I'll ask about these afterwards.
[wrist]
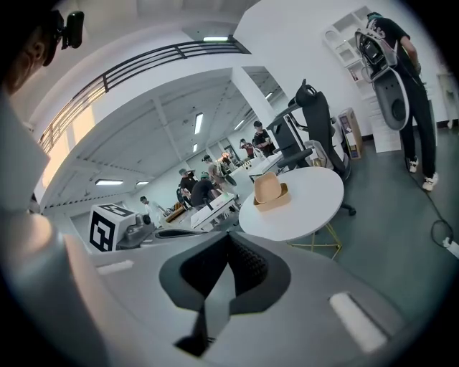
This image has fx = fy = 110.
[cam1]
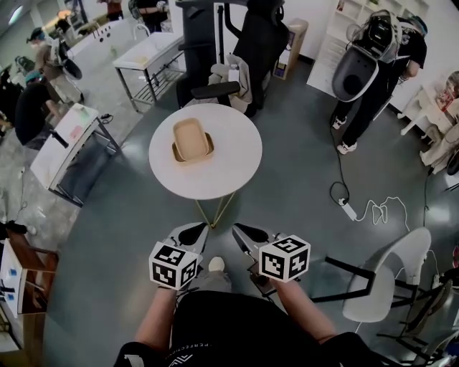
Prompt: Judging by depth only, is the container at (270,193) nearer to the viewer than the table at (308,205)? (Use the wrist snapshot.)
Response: no

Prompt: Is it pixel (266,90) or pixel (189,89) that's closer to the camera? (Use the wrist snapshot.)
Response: pixel (189,89)

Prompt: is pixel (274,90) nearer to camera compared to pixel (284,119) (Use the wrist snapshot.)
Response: no

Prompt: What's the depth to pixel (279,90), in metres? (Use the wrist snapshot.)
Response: 3.85

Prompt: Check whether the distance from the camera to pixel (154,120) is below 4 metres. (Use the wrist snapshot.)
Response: yes

